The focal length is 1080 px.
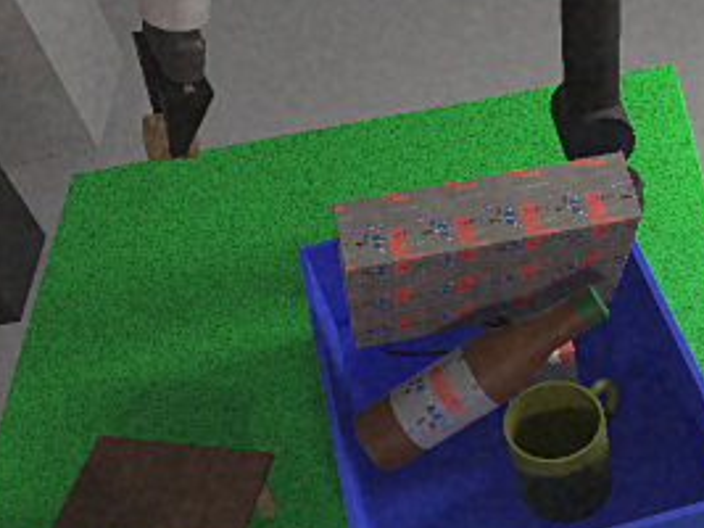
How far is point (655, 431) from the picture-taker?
37.29 inches

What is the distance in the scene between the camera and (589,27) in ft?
3.222

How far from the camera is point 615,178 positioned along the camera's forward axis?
2.814ft

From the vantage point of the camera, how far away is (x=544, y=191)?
855 millimetres

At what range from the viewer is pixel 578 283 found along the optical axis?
925 millimetres

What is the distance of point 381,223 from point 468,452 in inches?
10.20

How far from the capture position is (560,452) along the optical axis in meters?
0.953

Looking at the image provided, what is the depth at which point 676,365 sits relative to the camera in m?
0.892

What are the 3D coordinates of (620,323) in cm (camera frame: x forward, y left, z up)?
(104.5, -26.3, -5.8)

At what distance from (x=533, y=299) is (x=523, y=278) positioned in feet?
0.153

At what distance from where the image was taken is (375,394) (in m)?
1.061

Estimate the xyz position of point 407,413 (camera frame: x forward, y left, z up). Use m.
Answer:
(0.896, -0.047, -0.125)
